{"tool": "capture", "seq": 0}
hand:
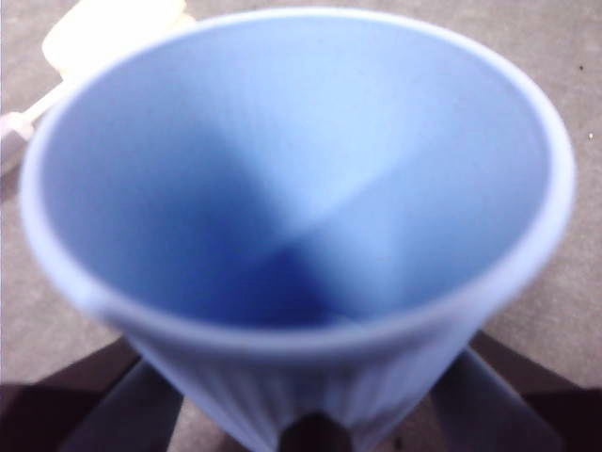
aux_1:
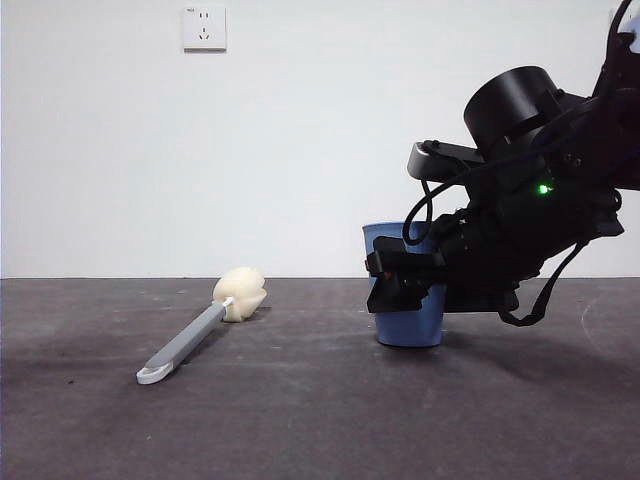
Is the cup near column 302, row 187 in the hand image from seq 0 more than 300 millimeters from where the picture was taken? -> No.
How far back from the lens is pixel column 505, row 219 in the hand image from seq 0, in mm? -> 72
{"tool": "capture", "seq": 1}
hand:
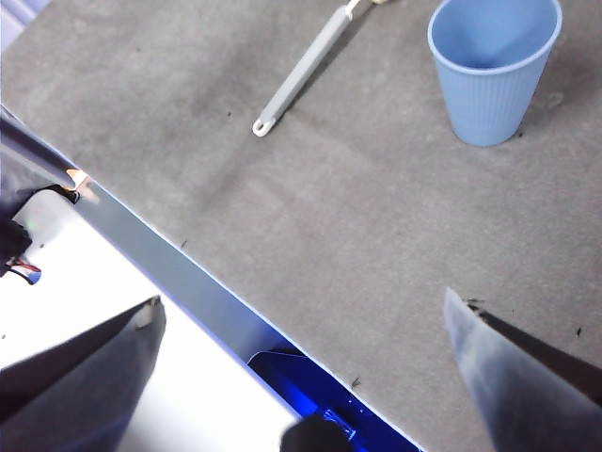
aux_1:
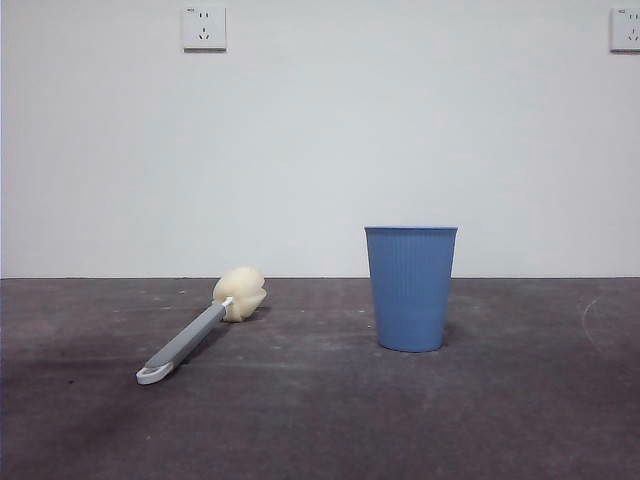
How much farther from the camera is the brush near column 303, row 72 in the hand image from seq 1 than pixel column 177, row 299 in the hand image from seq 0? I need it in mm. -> 340
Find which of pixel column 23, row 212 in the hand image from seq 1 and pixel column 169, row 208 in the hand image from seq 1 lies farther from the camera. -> pixel column 23, row 212 in the hand image from seq 1
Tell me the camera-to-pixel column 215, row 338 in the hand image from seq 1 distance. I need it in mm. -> 397
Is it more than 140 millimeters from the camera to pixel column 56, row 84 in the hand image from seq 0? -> Yes.
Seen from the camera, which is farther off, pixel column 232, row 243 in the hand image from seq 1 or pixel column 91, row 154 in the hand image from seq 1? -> pixel column 91, row 154 in the hand image from seq 1
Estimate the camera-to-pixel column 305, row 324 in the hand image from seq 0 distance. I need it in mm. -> 148
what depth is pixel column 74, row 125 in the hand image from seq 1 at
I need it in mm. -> 551
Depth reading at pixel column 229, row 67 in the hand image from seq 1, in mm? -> 503
